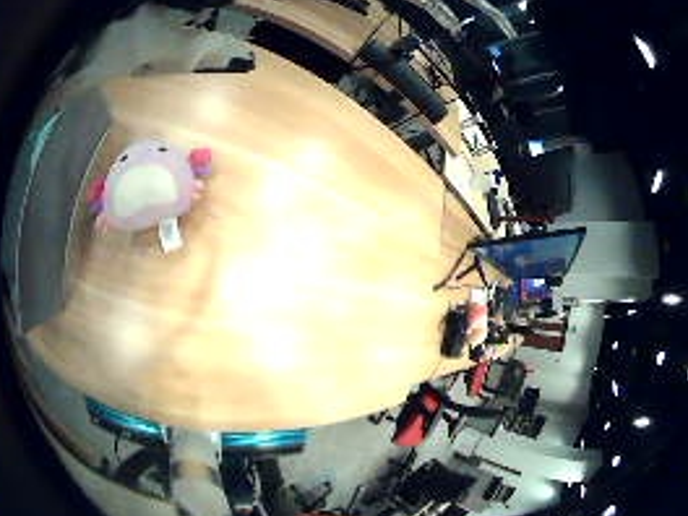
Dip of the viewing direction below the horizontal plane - 57 degrees
